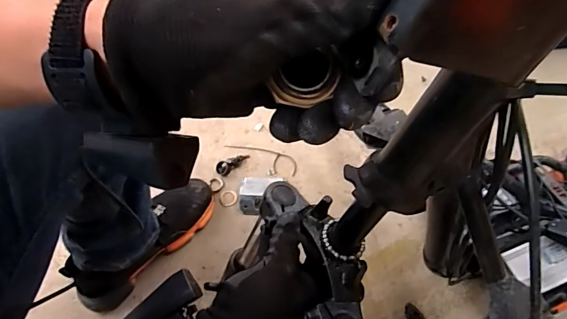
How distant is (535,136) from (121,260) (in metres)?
0.838

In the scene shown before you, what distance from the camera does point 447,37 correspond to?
155 mm

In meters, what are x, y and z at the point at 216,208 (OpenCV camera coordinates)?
(-0.130, 0.095, 0.770)

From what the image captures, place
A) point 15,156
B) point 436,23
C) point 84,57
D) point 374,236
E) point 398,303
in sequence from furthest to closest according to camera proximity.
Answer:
point 374,236
point 398,303
point 15,156
point 84,57
point 436,23

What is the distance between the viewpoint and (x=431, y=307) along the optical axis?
0.638 m

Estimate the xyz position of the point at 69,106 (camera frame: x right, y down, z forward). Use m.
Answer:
(-0.107, -0.027, 0.200)

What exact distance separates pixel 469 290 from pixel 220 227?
18.07 inches

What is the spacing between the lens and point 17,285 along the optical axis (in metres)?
0.407

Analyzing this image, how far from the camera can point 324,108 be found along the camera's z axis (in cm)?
19.1

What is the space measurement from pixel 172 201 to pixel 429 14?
0.640 meters

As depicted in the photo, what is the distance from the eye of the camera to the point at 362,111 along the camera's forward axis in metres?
0.180

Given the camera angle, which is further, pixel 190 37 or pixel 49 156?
pixel 49 156

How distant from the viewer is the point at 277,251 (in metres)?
0.345

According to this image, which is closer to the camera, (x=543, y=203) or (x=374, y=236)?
(x=543, y=203)

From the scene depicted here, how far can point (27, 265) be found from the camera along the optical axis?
1.329ft

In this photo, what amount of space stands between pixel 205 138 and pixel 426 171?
648 mm

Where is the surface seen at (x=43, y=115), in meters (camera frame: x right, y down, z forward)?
(-0.200, -0.037, 0.334)

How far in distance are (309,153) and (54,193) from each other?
0.519 metres

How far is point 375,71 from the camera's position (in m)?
0.172

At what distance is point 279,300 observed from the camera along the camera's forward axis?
324 mm

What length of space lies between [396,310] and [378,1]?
1.959ft

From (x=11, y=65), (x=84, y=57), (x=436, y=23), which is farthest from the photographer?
(x=11, y=65)

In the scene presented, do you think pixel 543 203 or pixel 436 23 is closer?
pixel 436 23
